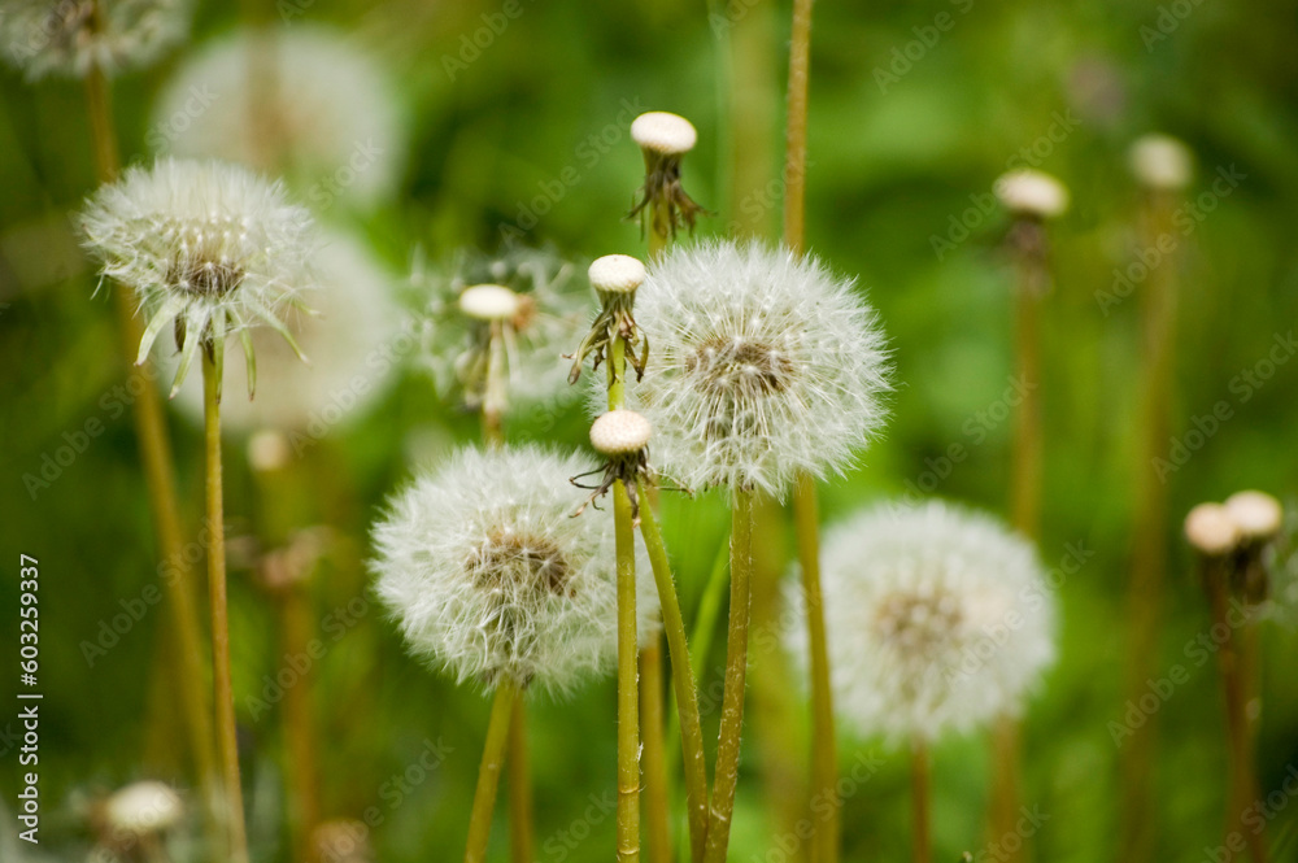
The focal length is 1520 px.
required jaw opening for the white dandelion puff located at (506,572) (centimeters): 4.8
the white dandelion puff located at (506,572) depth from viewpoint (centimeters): 25.1
